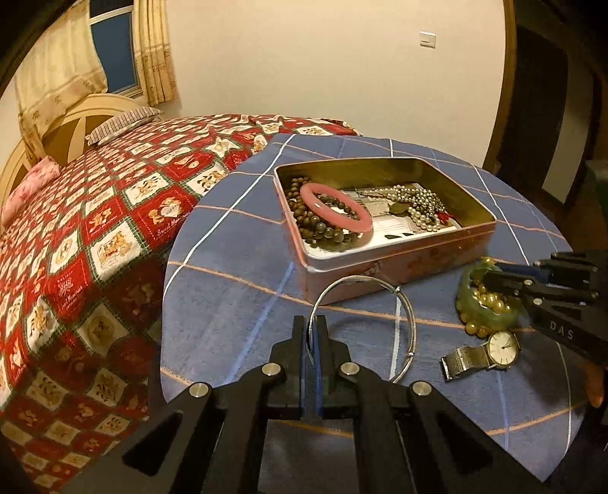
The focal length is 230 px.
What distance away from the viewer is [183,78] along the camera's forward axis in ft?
4.880

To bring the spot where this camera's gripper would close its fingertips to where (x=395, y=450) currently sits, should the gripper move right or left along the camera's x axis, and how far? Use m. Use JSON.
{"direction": "right", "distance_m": 0.021}

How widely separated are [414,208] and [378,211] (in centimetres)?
4.2

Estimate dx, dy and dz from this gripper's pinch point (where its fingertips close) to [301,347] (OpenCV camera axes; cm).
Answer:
(-0.2, 0.0, -3.9)

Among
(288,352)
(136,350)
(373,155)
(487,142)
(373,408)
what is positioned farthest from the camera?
(487,142)

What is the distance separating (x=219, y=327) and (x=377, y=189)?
0.252 metres

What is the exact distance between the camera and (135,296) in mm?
264

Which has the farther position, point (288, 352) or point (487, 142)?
point (487, 142)

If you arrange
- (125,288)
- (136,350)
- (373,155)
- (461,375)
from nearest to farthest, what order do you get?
1. (461,375)
2. (125,288)
3. (136,350)
4. (373,155)

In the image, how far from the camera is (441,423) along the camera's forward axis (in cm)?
4.7

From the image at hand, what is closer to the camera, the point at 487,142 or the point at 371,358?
the point at 371,358

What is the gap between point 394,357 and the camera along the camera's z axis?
0.451 ft

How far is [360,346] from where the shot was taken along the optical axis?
144mm

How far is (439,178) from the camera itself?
24.5cm

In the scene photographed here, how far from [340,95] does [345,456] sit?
1672 mm

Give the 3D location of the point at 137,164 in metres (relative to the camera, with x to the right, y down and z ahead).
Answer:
(-0.424, -0.243, 0.434)

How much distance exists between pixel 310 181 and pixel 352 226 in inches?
3.67

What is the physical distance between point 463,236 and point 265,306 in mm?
171

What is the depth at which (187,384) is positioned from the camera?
0.372ft

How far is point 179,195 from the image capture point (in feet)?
1.015

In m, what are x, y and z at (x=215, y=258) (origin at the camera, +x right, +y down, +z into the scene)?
(-0.081, -0.003, 0.196)

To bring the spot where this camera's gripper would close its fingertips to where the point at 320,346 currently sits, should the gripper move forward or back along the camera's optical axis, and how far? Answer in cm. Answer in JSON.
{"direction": "back", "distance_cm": 3.9}

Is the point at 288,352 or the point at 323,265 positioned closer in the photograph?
the point at 288,352

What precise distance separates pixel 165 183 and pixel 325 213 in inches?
11.80

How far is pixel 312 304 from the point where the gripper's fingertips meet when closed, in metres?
0.041

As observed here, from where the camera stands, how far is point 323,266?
0.146 meters

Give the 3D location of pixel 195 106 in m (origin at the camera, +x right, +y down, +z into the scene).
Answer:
(-1.128, -1.579, 1.787)
